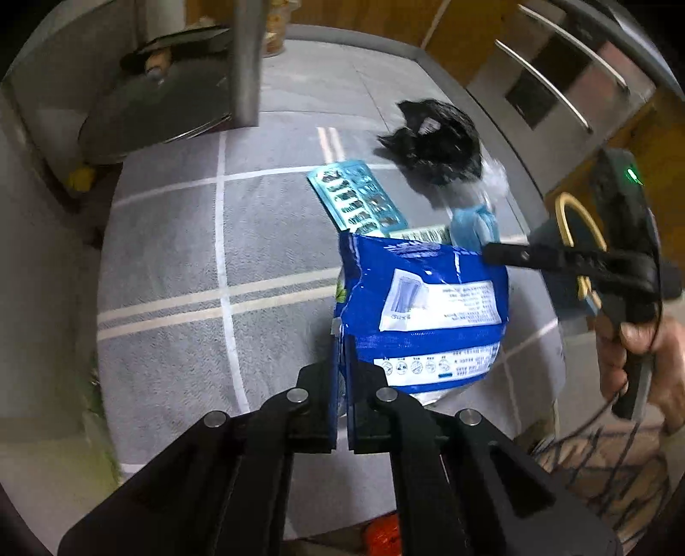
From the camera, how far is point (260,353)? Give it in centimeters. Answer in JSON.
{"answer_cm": 18.3}
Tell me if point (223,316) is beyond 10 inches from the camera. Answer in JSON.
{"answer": false}
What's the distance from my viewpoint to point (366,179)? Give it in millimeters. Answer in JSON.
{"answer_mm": 261}
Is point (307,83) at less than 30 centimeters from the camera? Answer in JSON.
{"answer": false}
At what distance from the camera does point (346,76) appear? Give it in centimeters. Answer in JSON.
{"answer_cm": 78.5}
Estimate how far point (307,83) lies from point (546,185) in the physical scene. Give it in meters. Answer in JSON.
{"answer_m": 0.857}
